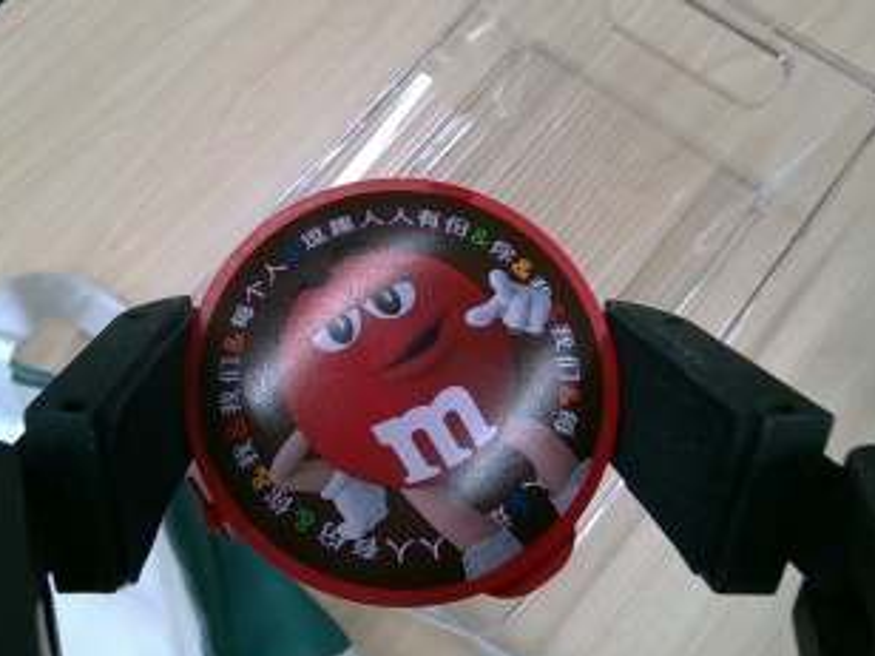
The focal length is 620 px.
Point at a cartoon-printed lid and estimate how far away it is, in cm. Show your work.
Position in the image: (401, 387)
Edges: (188, 391), (615, 391)
Size in the image = 615 − 188 = 427 px
Physical size ≈ 5.8 cm
Depth = focal length × physical size ÷ size in the image = 620 × 5.8 ÷ 427 = 8.4 cm
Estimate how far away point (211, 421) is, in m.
0.083
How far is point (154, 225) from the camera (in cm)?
32.5
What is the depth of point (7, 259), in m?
0.325
